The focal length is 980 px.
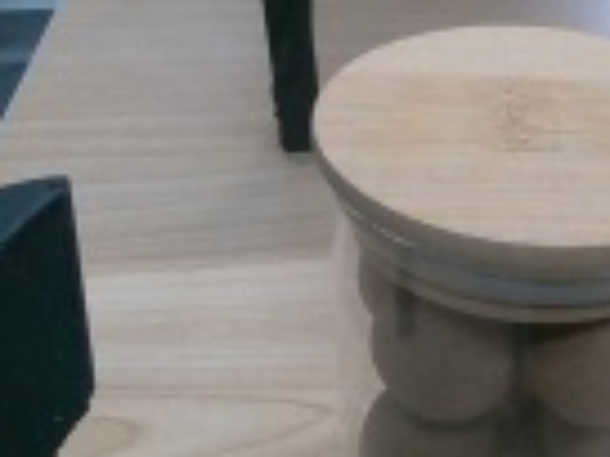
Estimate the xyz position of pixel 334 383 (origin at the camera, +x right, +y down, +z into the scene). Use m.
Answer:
(0.008, 0.036, 0.235)

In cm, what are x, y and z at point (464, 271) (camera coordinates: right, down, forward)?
(2.3, 0.6, 14.0)

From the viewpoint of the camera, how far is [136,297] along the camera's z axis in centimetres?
26.8

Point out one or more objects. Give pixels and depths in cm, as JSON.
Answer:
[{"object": "jar", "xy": [531, 324], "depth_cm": 14.2}]

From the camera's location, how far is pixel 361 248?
156mm

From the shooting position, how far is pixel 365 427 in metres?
0.17

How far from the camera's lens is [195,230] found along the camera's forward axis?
29.0 centimetres

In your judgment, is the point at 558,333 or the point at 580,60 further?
the point at 580,60

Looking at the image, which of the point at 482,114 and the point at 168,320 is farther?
the point at 168,320

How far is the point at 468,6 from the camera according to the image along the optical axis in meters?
0.39

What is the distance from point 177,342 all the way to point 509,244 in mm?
134

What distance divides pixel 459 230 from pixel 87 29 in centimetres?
31.9

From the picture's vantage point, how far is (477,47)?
0.598 ft

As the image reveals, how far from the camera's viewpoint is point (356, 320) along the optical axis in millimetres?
165

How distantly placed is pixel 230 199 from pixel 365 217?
158mm

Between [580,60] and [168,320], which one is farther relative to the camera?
[168,320]

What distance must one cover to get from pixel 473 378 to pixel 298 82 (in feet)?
0.58

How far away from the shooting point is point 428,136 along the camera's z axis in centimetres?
15.6
